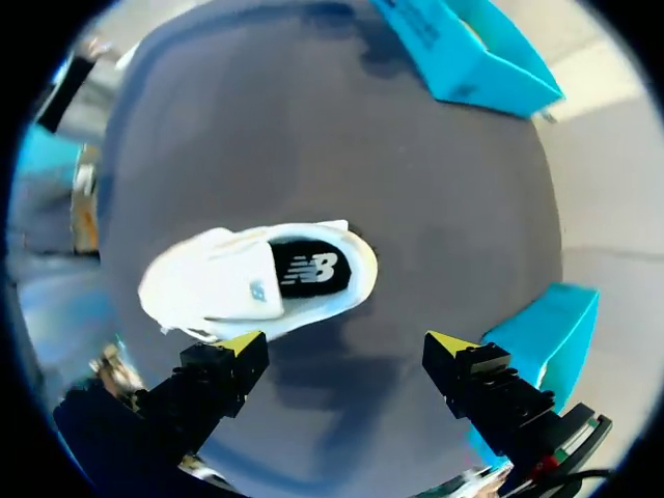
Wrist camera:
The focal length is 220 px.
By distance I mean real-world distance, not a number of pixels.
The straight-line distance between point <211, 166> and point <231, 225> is 0.090 metres.
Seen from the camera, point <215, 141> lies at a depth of 0.230 metres.
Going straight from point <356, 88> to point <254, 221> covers 0.240 metres.
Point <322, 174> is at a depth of 0.256 metres.
